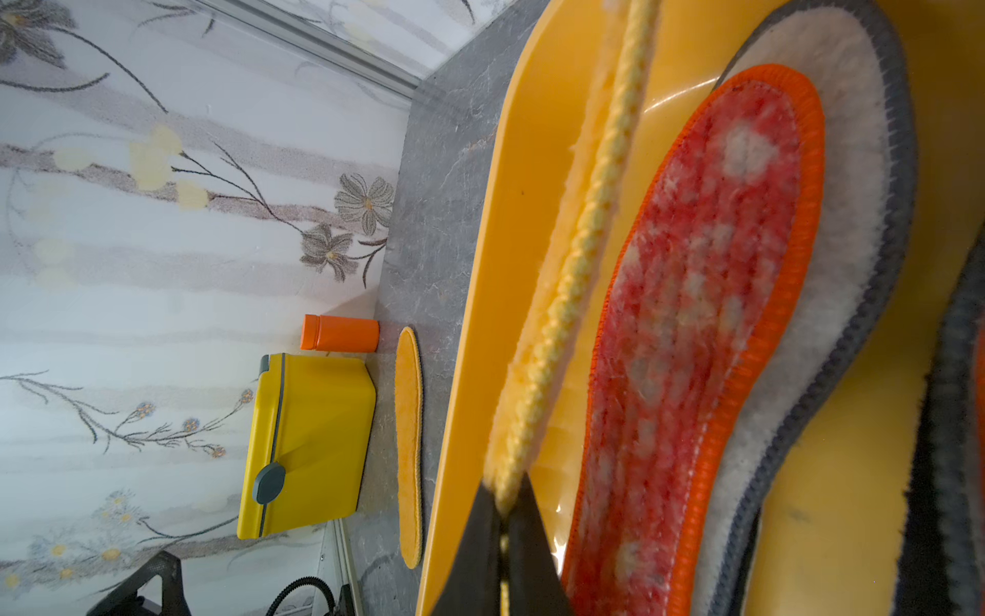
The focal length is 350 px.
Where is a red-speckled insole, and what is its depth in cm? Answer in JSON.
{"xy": [716, 251], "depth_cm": 11.5}
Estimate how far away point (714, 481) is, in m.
0.108
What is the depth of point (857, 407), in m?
0.101
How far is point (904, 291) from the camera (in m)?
0.095
